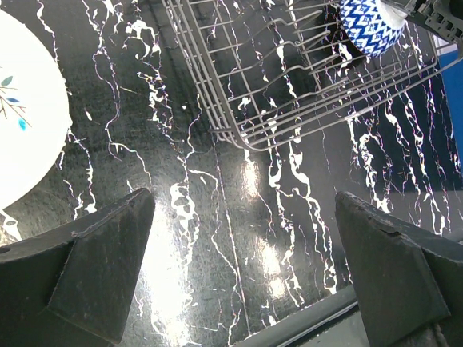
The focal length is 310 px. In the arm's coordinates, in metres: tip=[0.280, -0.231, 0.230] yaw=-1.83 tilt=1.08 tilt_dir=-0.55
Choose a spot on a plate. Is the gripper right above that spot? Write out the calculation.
Plate: pixel (30, 107)
Going straight down, the gripper lands at: (153, 199)
Error right in the image: about -0.120 m
Error up in the image: about 0.084 m
Image right, in the arm's axes = (cos(yaw), sin(yaw)) = (cos(-1.83), sin(-1.83)) = (-0.256, -0.967)
Image up, in the arm's axes = (-sin(yaw), cos(yaw)) = (0.967, -0.256)
Move = error right * image right + error up * image up = -0.120 * (-0.256, -0.967) + 0.084 * (0.967, -0.256) = (0.112, 0.095) m
Target = tip + move = (0.280, -0.231) + (0.112, 0.095) = (0.392, -0.136) m
Distance to move = sqrt(0.112^2 + 0.095^2) = 0.147 m
Lined up (within 0.02 m)? 0.147 >= 0.02, so no
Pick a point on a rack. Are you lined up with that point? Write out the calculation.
Rack: pixel (277, 74)
Going straight down, the gripper lands at: (153, 199)
Error right in the image: about 0.159 m
Error up in the image: about 0.174 m
Image right, in the arm's axes = (cos(yaw), sin(yaw)) = (cos(-1.83), sin(-1.83)) = (-0.256, -0.967)
Image up, in the arm's axes = (-sin(yaw), cos(yaw)) = (0.967, -0.256)
Move = error right * image right + error up * image up = 0.159 * (-0.256, -0.967) + 0.174 * (0.967, -0.256) = (0.128, -0.198) m
Target = tip + move = (0.280, -0.231) + (0.128, -0.198) = (0.408, -0.429) m
Distance to move = sqrt(0.128^2 + (-0.198)^2) = 0.236 m
Lined up (within 0.02 m)? 0.236 >= 0.02, so no
